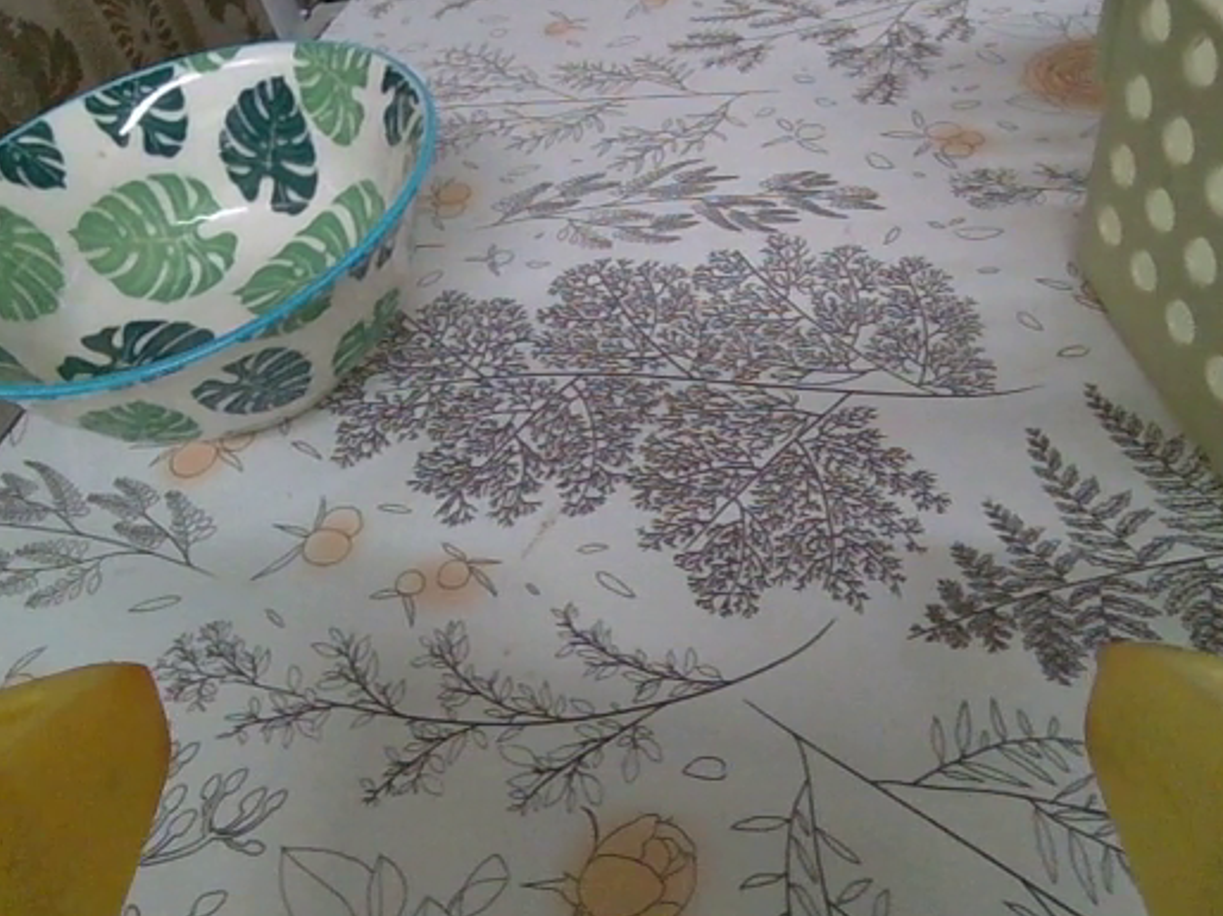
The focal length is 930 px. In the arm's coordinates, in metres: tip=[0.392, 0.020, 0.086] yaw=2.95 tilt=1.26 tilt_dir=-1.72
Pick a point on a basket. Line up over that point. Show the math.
Basket: pixel (1219, 255)
Going straight down, the gripper lands at: (682, 904)
Error right in the picture: about 0.099 m
Error up in the picture: about 0.078 m
Picture right, in the arm's axes = (cos(yaw), sin(yaw)) = (cos(2.95), sin(2.95)) = (-0.982, 0.190)
Picture up, in the arm's axes = (-sin(yaw), cos(yaw)) = (-0.190, -0.982)
Move = error right * picture right + error up * picture up = 0.099 * (-0.982, 0.190) + 0.078 * (-0.190, -0.982) = (-0.112, -0.058) m
Goal = tip + move = (0.392, 0.020) + (-0.112, -0.058) = (0.280, -0.038) m
Length of the move = sqrt((-0.112)^2 + (-0.058)^2) = 0.126 m
Lined up before moving (within 0.02 m)? 0.126 >= 0.02, so no
